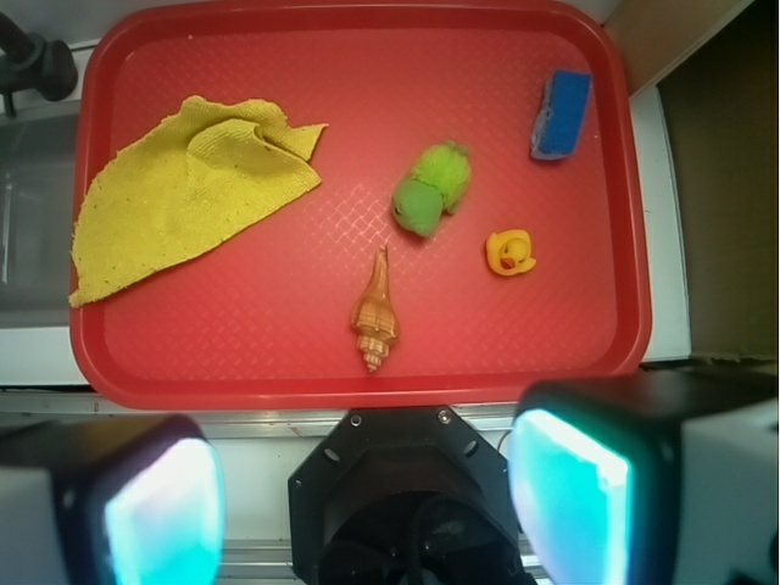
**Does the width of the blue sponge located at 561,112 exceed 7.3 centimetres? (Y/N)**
N

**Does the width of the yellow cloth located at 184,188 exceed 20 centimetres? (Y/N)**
N

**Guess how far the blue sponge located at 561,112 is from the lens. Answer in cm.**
That's 27.5 centimetres.

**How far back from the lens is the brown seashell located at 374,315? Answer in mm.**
Looks like 260 millimetres.

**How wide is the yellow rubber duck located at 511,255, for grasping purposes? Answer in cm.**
Looks like 3.1 centimetres.

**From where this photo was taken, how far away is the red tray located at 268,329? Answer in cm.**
Its depth is about 28.3 centimetres.

